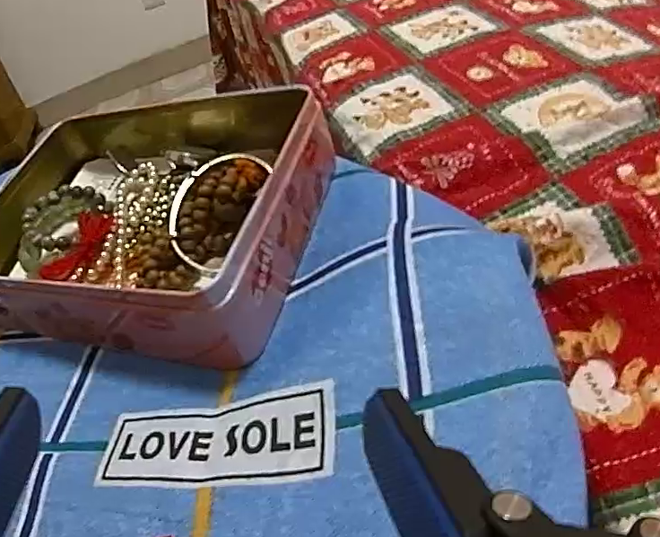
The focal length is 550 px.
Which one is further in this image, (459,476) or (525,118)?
(525,118)

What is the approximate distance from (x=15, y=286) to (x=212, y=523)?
15.5 centimetres

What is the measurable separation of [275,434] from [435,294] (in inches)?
3.14

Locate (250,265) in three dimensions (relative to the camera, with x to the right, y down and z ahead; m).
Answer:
(-0.032, -0.001, 0.222)

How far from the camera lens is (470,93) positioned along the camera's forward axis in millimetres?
368

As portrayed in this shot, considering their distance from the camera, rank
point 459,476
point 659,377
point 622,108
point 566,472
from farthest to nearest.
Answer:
1. point 622,108
2. point 659,377
3. point 566,472
4. point 459,476

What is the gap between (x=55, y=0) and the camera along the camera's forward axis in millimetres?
1780

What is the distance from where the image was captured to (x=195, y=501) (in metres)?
0.189

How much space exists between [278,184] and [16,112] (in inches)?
80.77

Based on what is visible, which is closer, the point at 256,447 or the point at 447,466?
the point at 447,466

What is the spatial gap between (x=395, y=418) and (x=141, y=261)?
20.7 cm

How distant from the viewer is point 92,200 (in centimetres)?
31.6

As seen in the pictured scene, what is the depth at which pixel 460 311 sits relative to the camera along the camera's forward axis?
203 millimetres

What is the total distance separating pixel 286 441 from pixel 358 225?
11.1 centimetres

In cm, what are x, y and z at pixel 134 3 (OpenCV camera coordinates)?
(-73.0, -106.5, 190.9)

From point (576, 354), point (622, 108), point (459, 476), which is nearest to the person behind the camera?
point (459, 476)

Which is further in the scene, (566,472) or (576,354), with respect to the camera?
(576,354)

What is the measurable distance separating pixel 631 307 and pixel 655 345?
0.020 metres

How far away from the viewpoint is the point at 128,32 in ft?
6.483

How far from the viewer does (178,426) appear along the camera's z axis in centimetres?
21.5

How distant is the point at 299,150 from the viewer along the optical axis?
263 mm

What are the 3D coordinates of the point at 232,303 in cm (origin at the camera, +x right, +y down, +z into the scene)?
(-3.8, 1.3, 21.1)

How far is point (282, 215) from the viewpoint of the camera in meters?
0.246
